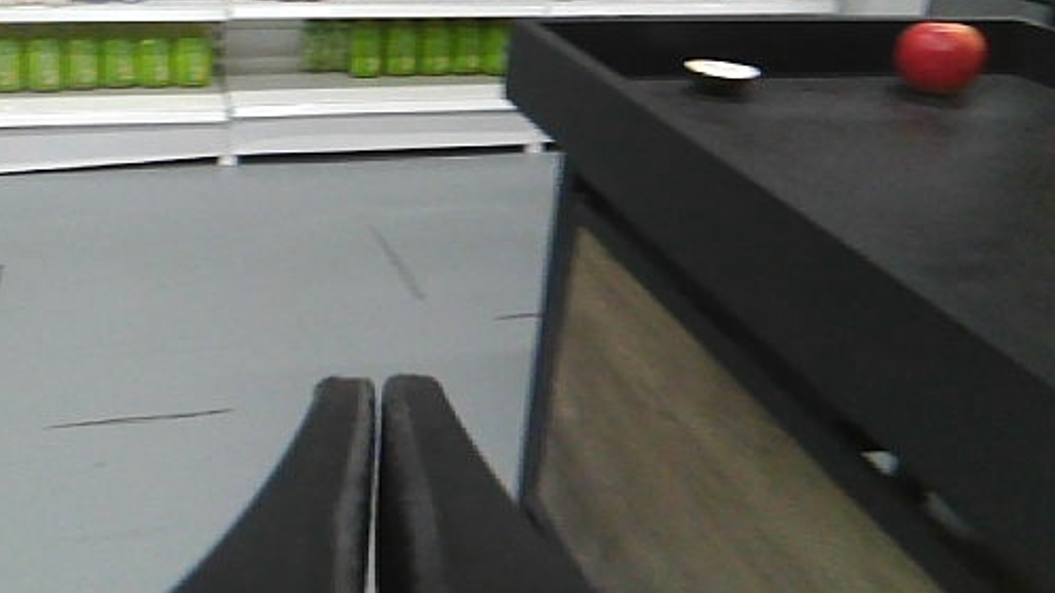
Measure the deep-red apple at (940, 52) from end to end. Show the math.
Real size ≈ 8.5 cm
Opposite edges: (940, 22), (940, 94)
Apparent size = 94 - 22 = 72 px
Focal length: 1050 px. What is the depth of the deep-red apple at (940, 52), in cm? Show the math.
Depth = focal length · real size / apparent size = 1050 · 8.5 / 72 = 124.0 cm
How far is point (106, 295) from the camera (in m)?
2.119
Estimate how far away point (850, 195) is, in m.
0.948
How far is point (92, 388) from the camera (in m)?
1.812
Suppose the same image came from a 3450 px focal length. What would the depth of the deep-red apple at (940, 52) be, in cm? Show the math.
Depth = focal length · real size / apparent size = 3450 · 8.5 / 72 = 407.3 cm
